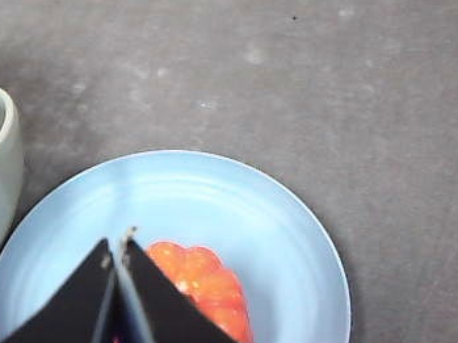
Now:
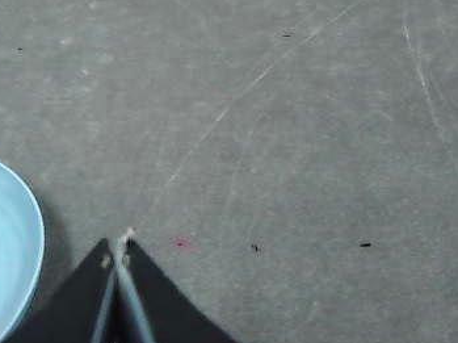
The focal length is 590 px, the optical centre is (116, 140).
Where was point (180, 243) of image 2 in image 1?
out of view
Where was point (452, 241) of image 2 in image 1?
out of view
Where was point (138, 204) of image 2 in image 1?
[430, 257]
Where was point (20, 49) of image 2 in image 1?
[295, 19]
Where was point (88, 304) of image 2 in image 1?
on the gripper
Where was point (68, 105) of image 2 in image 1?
[352, 110]
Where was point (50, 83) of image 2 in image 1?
[330, 74]
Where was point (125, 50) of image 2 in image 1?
[415, 36]
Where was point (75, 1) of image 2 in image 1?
out of view
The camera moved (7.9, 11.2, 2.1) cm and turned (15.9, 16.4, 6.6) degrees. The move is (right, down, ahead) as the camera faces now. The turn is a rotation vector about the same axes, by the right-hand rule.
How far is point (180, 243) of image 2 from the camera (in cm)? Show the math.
Match in image 1: out of view, so can't triangulate
Depth ~ 29.9 cm
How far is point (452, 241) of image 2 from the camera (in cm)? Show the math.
Match in image 1: out of view, so can't triangulate
Depth ~ 28.7 cm
